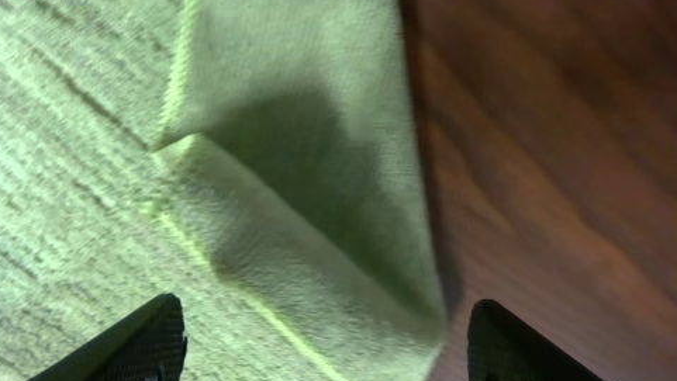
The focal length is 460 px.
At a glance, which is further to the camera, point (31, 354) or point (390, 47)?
point (31, 354)

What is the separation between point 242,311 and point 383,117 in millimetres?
90

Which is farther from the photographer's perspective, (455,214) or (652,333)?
(652,333)

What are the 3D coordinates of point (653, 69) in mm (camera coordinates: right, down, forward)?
(101, -39, 146)

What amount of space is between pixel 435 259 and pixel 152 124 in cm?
11.2

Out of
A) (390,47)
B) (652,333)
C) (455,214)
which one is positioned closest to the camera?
(390,47)

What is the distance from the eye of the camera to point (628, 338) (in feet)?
0.617

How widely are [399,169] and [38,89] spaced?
0.125 metres

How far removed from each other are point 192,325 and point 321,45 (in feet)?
0.391

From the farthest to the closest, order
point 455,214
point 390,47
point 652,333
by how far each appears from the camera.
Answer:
1. point 652,333
2. point 455,214
3. point 390,47

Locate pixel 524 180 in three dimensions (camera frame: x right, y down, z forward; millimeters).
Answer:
(65, -4, 161)

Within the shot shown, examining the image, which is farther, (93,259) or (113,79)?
(93,259)

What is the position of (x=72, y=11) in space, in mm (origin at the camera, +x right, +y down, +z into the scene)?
(-84, -56, 138)

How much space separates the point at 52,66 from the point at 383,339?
15.1 centimetres

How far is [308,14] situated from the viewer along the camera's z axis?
0.447 ft

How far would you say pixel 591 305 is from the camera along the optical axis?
18.2 cm

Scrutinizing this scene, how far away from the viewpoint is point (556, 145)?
156mm

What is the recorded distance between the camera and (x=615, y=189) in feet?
0.533

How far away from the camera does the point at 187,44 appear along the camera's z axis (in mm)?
141

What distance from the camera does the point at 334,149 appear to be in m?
0.156

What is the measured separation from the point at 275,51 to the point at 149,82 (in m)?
0.043

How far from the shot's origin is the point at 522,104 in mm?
150

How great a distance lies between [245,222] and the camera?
0.521 ft
